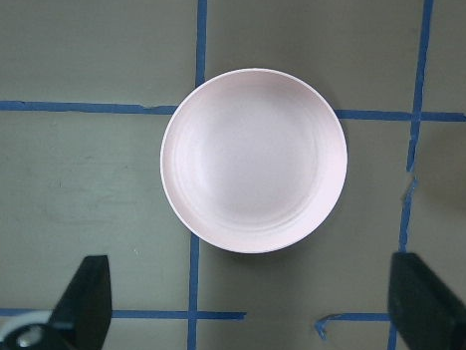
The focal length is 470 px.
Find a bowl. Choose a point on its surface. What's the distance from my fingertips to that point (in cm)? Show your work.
Where the fingertips would meet: pixel (248, 267), depth ≈ 15.9 cm
Bowl: pixel (254, 145), depth ≈ 50.9 cm
Ahead = object depth - fingertip depth = 50.9 - 15.9 = 35.0 cm
Right of the fingertips ≈ 3.1 cm
Down from the fingertips ≈ -4.8 cm
Straight-line distance = sqrt(ahead^2 + right^2 + down^2) = sqrt(35.0^2 + 3.1^2 + (-4.8)^2) = 35.5 cm
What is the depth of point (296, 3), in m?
0.49
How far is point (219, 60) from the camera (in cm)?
49.8
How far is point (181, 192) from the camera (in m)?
0.51
